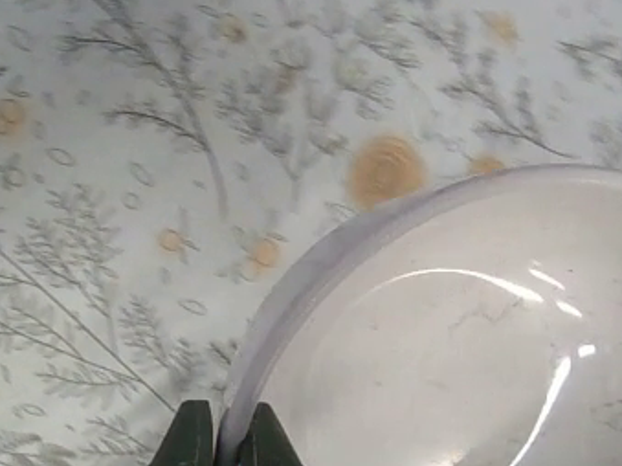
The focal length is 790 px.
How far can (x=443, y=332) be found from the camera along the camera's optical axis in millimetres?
172

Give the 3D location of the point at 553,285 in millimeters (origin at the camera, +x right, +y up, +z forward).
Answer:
(51, -12, 172)

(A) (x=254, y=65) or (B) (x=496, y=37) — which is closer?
(A) (x=254, y=65)

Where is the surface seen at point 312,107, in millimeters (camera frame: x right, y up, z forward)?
(0, 53, 345)

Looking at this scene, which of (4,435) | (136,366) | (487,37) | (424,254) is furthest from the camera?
(487,37)

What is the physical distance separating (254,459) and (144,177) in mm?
222

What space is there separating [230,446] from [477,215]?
2.80 inches

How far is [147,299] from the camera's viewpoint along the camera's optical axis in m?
0.32

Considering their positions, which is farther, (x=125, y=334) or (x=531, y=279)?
(x=125, y=334)

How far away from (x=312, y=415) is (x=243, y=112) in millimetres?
188

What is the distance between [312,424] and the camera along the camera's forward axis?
16.8 centimetres

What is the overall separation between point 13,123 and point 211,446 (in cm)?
21.5

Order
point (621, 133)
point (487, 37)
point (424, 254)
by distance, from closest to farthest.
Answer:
point (424, 254)
point (487, 37)
point (621, 133)

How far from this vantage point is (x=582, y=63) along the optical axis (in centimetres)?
40.7

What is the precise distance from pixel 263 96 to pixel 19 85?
0.322 feet

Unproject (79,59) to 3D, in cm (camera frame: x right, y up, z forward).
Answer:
(-8.9, 6.6, 30.2)

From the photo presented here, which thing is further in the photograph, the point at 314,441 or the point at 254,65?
the point at 254,65

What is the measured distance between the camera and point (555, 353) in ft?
0.59

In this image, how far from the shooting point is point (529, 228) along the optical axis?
6.41 inches

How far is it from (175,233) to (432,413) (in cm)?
17.0

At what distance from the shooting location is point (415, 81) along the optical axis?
1.201 feet

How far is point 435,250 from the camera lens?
0.17m

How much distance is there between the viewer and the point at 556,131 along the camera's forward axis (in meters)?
0.40
